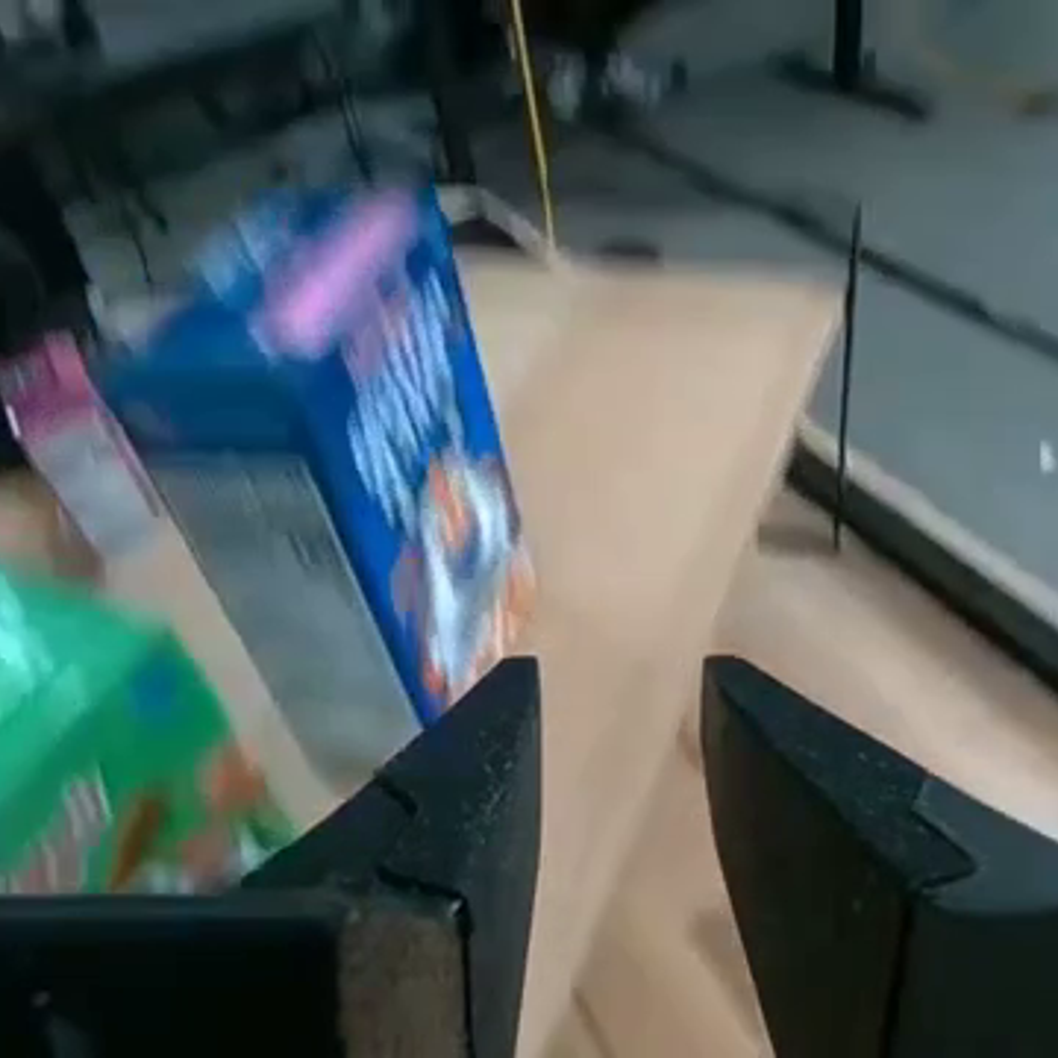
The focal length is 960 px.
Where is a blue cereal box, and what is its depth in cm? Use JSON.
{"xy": [298, 398], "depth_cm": 16.0}
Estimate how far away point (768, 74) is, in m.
3.626
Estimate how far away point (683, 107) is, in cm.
352.2
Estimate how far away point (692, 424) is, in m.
0.327
